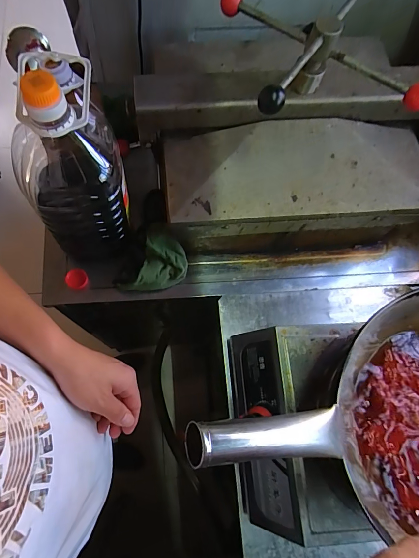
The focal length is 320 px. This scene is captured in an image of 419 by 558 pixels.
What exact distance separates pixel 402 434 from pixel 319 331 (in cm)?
16.7

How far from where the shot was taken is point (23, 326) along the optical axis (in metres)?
0.31

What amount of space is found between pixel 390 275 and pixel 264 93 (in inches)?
19.20

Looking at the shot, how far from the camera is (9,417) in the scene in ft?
0.76

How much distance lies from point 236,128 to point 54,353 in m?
0.47

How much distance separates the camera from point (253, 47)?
2.242 feet

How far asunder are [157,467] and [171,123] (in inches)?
49.84

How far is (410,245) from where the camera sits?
76.5 cm

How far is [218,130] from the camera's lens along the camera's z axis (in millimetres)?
575

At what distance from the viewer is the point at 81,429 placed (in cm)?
32.7

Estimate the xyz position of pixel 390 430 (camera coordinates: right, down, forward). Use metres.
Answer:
(0.223, 0.192, 0.416)

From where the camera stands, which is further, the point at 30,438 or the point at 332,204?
the point at 332,204

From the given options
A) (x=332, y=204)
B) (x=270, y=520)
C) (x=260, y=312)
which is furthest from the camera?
(x=260, y=312)

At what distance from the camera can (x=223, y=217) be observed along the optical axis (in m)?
0.54

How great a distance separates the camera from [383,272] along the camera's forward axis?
0.73 meters

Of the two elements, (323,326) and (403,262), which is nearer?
(323,326)

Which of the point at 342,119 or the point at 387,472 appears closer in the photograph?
the point at 387,472

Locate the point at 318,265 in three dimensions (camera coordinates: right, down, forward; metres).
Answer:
(0.227, -0.023, 0.717)

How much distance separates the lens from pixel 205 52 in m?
0.67

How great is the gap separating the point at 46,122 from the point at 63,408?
1.087 feet

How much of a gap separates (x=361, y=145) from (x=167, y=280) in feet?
1.36

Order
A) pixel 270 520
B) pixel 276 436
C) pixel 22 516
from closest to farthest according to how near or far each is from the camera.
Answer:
pixel 22 516
pixel 276 436
pixel 270 520

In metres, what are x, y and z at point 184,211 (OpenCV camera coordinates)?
(-0.045, -0.107, 0.529)
